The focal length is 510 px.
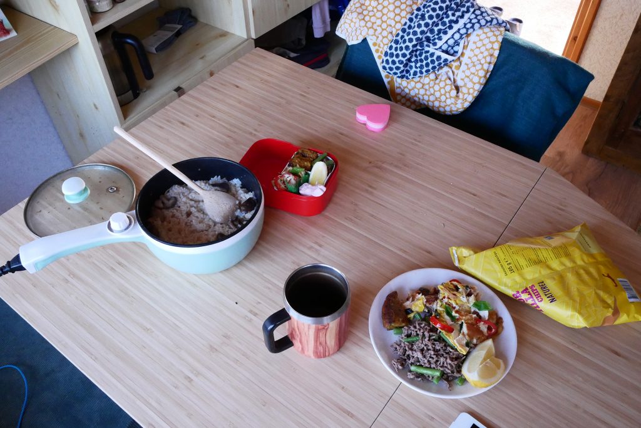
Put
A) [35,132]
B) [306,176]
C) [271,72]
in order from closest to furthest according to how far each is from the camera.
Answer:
[306,176]
[271,72]
[35,132]

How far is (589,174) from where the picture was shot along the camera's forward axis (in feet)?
7.55

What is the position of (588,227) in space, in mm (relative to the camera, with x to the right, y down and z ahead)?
(506, 26, 972)

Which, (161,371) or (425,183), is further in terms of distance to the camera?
(425,183)

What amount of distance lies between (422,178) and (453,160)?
0.09 m

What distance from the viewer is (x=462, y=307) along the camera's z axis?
825mm

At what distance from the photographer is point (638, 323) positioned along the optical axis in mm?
869

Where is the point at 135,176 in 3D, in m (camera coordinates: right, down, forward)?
(-0.39, -0.08, 1.09)

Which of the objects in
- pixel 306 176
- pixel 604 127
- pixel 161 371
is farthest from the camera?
pixel 604 127

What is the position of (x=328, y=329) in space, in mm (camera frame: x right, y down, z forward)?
(12, 169, 756)

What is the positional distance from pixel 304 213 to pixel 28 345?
3.97 ft

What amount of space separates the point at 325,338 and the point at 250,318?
0.52 feet

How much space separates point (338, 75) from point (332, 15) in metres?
0.98

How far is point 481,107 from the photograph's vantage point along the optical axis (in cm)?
133

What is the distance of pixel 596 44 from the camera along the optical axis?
2.41 metres

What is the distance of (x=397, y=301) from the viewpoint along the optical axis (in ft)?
2.80

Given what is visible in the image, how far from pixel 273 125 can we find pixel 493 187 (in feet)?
1.65

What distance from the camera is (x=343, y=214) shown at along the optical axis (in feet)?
3.34

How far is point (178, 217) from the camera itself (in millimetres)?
920

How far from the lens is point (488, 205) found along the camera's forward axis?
104 centimetres

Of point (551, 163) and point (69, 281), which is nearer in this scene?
point (69, 281)

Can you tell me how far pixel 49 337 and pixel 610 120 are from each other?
7.49 feet

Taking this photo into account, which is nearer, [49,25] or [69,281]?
[69,281]
